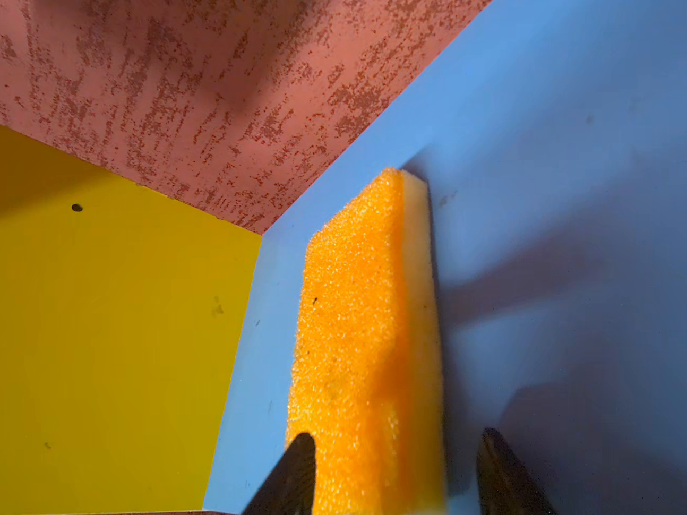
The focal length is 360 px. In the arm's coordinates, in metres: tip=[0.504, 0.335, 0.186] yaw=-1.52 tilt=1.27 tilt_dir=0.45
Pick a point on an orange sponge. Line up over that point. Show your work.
Orange sponge: pixel (362, 336)
Going straight down, the gripper lands at: (402, 455)
Offset right in the image: about -0.015 m
Offset up in the image: about 0.036 m
Image right, in the arm's axes = (cos(yaw), sin(yaw)) = (cos(-1.52), sin(-1.52)) = (0.051, -0.999)
Image up, in the arm's axes = (-sin(yaw), cos(yaw)) = (0.999, 0.051)
Move = offset right * image right + offset up * image up = -0.015 * (0.051, -0.999) + 0.036 * (0.999, 0.051) = (0.035, 0.017) m
New position = tip + move = (0.504, 0.335) + (0.035, 0.017) = (0.539, 0.352) m
Length of the move = sqrt(0.035^2 + 0.017^2) = 0.039 m
Already lined up (within 0.02 m)? 0.039 >= 0.02, so no
